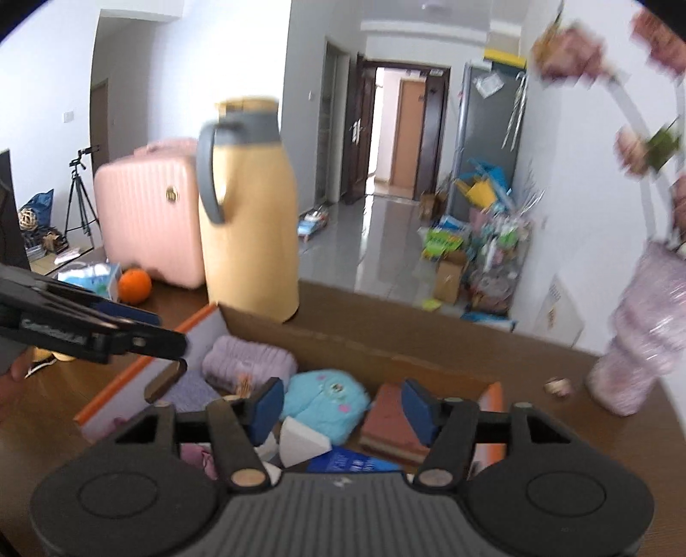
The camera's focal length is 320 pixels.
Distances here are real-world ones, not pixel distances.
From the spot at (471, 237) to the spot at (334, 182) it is 6.8 ft.
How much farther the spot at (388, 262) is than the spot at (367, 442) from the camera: 7.8 ft.
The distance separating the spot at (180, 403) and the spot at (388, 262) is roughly 8.2 ft.
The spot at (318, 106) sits 9.3 ft from the camera.
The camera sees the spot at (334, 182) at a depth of 12.3 ft.
